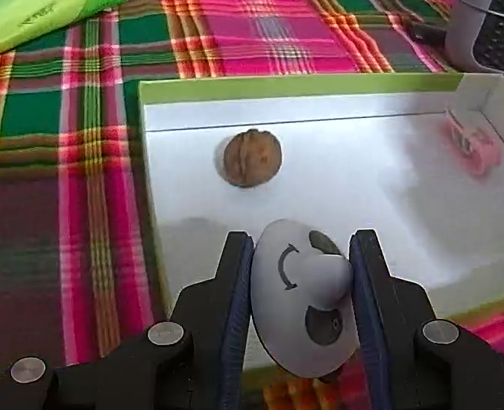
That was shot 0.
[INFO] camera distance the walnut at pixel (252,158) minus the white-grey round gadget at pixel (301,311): 10.5 centimeters
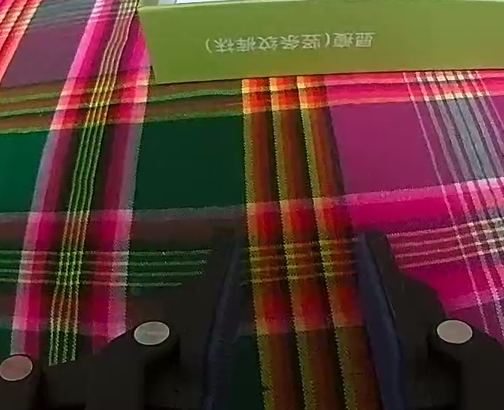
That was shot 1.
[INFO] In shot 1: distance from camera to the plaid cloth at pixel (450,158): 14.5 centimeters
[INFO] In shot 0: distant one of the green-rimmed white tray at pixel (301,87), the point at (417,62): The point at (417,62)
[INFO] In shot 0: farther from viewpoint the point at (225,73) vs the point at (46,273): The point at (225,73)
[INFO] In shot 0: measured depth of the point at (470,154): 25.9 centimeters
